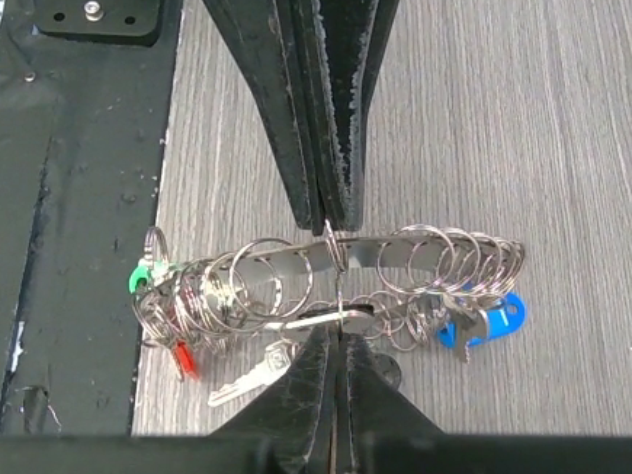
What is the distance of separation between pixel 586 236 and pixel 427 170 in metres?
0.09

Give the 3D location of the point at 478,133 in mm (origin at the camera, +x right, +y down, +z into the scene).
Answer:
(94, -60, 328)

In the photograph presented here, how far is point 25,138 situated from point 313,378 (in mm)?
275

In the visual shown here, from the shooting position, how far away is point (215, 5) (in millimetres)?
100

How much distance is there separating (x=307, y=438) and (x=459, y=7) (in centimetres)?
34.3

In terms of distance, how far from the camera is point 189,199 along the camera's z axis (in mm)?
308

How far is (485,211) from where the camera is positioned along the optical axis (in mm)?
310

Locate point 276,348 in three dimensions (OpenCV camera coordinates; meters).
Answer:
(-0.019, 0.055, 0.280)

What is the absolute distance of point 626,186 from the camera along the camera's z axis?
0.32 meters

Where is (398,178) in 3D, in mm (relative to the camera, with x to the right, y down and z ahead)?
(46, -32, 316)

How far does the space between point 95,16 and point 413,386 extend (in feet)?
0.90

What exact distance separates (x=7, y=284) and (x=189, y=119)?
12.7cm

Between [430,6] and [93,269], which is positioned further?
[430,6]

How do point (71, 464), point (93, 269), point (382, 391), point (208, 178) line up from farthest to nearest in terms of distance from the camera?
point (208, 178), point (93, 269), point (382, 391), point (71, 464)

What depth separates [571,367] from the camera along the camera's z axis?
0.28m

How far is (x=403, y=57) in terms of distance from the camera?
1.134ft

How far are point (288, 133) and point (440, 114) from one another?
0.774 feet

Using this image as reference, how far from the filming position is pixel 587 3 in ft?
1.20

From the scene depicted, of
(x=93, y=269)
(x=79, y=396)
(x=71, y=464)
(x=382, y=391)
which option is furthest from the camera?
(x=93, y=269)

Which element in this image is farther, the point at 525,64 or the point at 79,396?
the point at 525,64

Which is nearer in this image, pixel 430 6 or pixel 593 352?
pixel 593 352

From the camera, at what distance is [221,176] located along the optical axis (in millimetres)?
314

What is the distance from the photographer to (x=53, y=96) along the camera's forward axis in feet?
1.08
